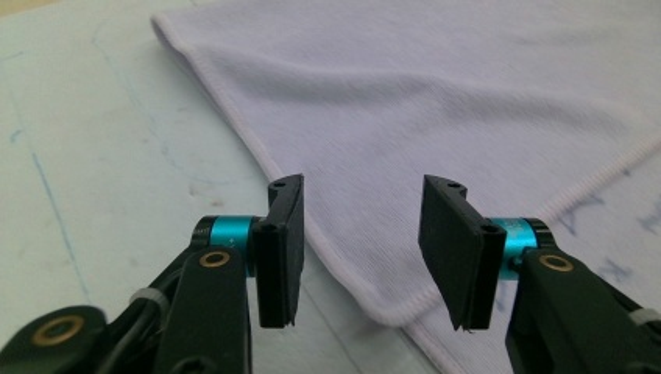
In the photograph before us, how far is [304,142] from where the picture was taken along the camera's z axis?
0.17 m

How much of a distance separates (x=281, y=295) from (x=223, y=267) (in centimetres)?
1.6

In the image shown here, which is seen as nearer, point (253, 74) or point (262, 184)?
point (262, 184)

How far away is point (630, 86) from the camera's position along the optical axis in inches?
8.08

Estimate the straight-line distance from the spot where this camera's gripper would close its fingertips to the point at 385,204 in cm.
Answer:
4.6

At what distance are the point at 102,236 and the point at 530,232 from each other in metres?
0.16

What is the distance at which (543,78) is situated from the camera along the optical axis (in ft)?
0.68

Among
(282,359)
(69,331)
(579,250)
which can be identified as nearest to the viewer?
(69,331)

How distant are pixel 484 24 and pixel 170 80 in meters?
0.21

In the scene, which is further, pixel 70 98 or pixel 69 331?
pixel 70 98

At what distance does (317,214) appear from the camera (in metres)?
0.15

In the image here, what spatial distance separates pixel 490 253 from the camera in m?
0.07

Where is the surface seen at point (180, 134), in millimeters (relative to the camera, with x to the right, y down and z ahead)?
(-79, -27, 176)

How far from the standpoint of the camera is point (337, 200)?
6.23 inches

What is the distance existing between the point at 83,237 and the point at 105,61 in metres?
0.12

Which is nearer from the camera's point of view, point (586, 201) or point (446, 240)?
point (446, 240)

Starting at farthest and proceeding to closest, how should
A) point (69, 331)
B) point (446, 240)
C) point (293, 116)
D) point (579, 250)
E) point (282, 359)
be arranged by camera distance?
point (293, 116) > point (579, 250) > point (282, 359) > point (446, 240) > point (69, 331)

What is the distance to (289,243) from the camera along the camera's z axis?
0.08 metres

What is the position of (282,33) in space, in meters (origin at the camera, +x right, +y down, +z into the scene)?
(-0.032, -0.102, 0.224)

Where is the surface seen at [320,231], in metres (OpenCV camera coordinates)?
(-0.005, 0.020, 0.150)

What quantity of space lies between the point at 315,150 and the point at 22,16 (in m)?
0.23

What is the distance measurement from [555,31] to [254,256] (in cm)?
26.4

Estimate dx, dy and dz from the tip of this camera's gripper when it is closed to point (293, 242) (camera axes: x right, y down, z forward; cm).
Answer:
(-1.9, 0.6, -3.1)

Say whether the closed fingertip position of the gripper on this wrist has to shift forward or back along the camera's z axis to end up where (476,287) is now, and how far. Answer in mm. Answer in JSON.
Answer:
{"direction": "back", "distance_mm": 40}

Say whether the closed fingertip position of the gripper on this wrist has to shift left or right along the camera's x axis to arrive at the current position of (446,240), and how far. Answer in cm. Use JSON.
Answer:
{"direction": "right", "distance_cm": 2.0}

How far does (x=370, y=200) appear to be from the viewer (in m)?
0.16

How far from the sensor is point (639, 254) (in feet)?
0.48
